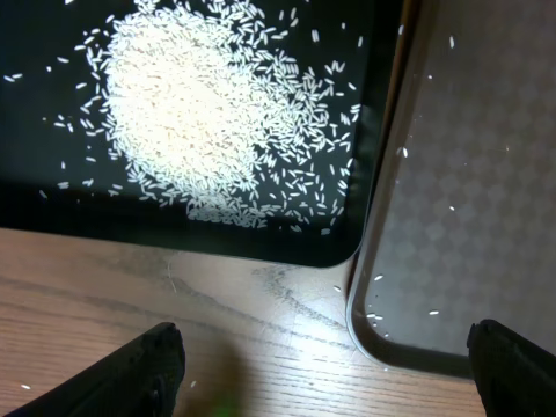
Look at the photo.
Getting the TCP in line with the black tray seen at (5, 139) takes 21 cm left and 0 cm up.
